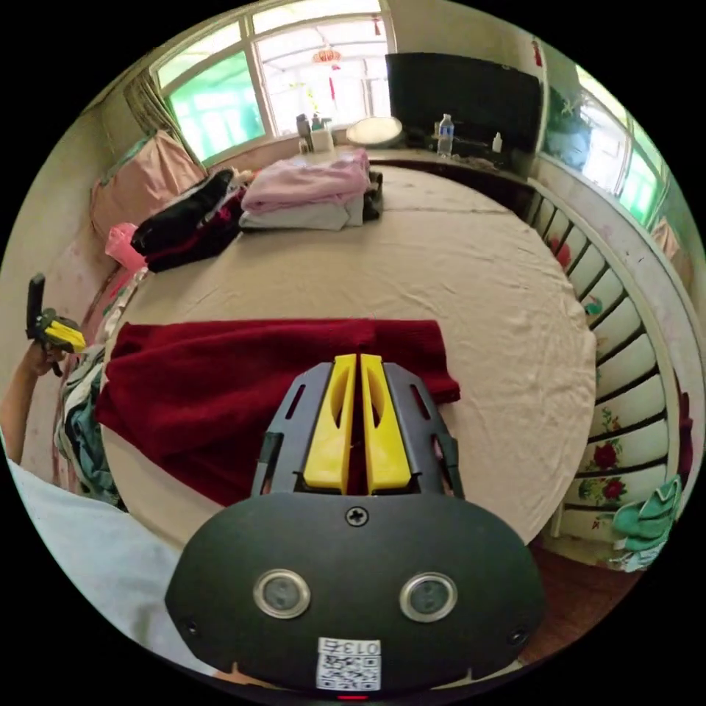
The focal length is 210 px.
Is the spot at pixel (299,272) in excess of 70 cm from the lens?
no
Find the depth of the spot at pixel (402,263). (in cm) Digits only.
35.4
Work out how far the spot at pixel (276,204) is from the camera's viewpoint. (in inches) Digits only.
15.8
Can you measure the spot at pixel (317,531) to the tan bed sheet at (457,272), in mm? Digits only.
408
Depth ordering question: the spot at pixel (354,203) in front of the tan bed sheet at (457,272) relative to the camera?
no
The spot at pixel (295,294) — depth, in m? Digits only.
0.340
